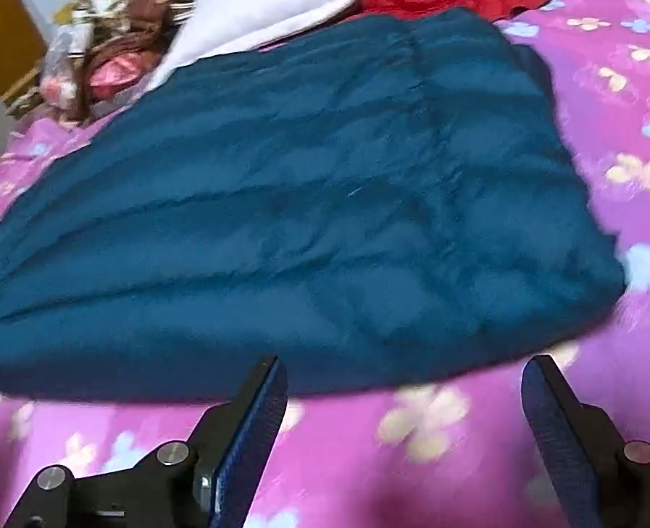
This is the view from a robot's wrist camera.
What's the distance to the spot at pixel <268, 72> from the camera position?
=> 28.6 centimetres
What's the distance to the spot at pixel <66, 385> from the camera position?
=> 25.3 centimetres
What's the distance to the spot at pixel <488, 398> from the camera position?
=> 18.4 centimetres
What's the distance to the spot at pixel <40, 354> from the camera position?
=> 24.2 centimetres
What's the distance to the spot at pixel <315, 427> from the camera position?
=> 20.9 centimetres
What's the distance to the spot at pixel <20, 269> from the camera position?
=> 28.5 centimetres
